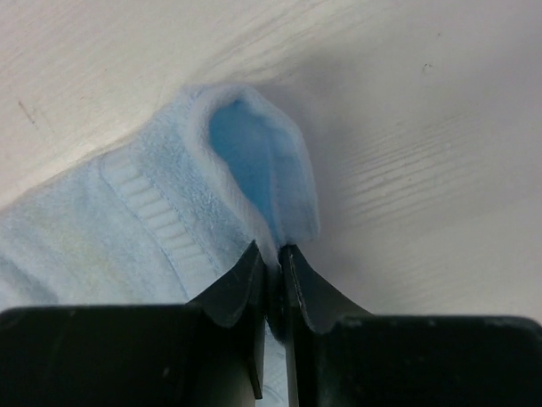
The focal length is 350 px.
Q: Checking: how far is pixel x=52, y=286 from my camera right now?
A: approximately 17.9 cm
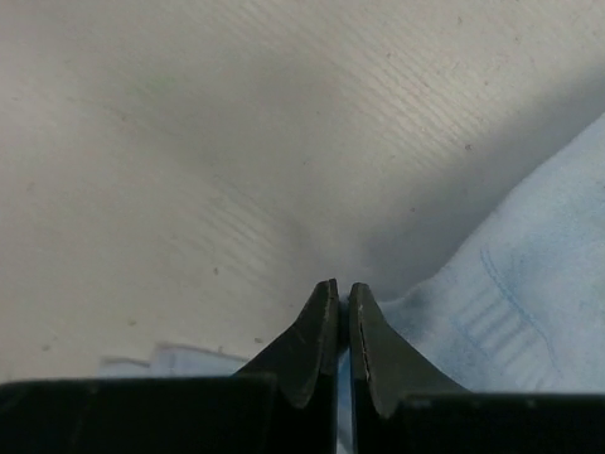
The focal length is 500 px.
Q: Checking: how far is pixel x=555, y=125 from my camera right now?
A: approximately 17.5 cm
